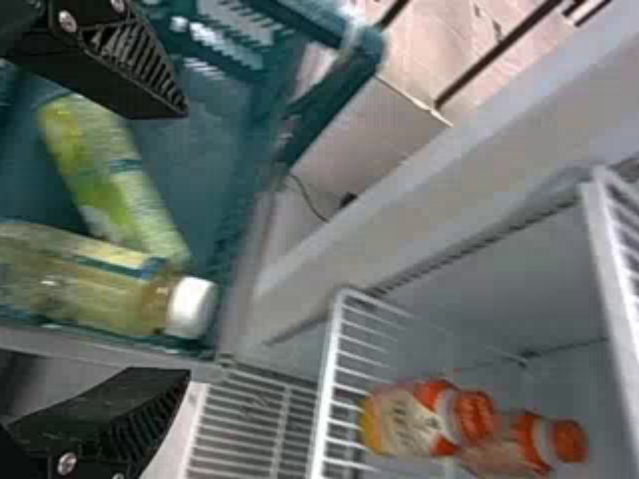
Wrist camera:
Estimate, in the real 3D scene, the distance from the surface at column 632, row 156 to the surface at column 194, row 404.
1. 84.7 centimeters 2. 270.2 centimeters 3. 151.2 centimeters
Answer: 1.
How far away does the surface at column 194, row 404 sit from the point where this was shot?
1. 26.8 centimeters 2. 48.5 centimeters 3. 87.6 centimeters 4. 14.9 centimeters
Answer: 3.
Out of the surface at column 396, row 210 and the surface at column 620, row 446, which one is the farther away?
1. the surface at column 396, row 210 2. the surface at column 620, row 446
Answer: 2.
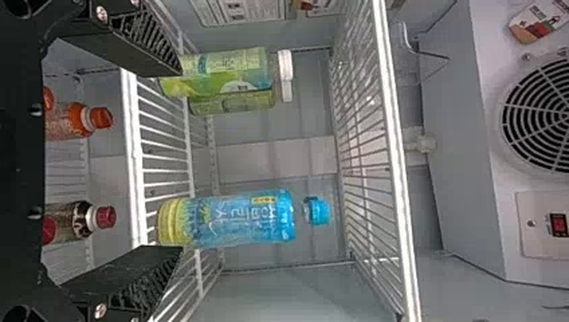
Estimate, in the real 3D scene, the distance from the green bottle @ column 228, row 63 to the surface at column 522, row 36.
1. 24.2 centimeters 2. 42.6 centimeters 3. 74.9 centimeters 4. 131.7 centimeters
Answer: 2.
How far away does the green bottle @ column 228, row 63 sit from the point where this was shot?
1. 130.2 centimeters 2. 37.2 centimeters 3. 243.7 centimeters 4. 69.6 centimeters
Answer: 2.
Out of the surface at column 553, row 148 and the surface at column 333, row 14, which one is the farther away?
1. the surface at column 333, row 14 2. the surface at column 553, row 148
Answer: 1.
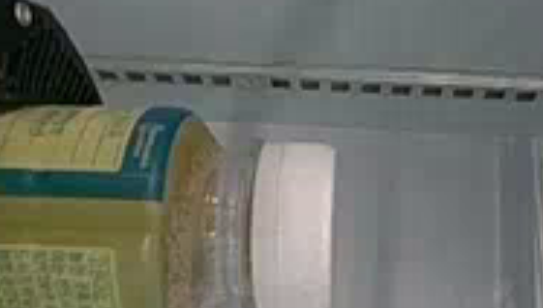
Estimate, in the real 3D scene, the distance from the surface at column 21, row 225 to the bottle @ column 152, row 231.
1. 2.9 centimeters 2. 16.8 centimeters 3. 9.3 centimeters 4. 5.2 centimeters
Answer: 1.
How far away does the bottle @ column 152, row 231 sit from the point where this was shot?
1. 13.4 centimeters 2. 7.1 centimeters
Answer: 1.
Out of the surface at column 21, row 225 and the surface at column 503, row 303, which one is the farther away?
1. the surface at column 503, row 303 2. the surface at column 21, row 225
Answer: 1.
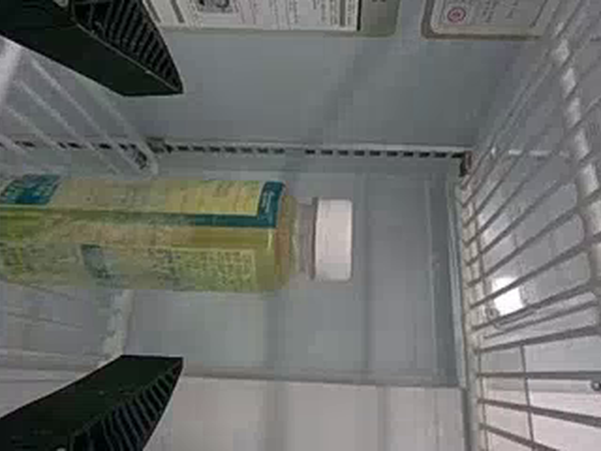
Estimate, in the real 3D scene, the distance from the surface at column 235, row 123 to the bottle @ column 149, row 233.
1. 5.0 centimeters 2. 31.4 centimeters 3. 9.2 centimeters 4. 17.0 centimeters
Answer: 4.
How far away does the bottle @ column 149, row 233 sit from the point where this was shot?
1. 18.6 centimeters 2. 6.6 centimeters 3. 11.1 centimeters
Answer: 1.
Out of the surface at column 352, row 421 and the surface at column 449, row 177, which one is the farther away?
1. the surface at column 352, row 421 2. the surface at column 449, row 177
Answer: 2.
